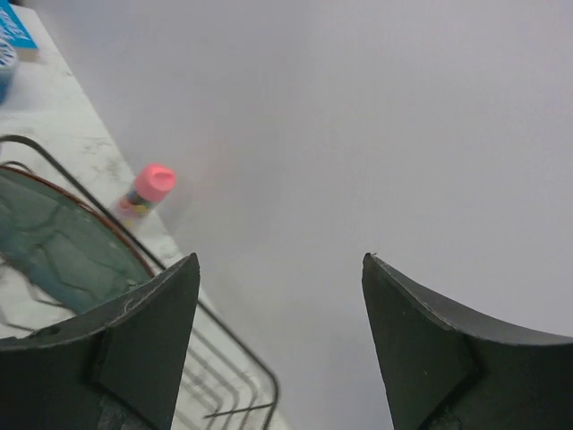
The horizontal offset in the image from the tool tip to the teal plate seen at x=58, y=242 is 0.21 m to the left.
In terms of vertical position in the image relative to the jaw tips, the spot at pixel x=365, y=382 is further down.
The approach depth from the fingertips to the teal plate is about 0.11 m.
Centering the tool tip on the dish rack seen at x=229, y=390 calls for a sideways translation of 0.08 m to the left.
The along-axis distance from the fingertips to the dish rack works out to 0.05 m.
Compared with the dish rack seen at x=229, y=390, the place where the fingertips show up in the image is higher.
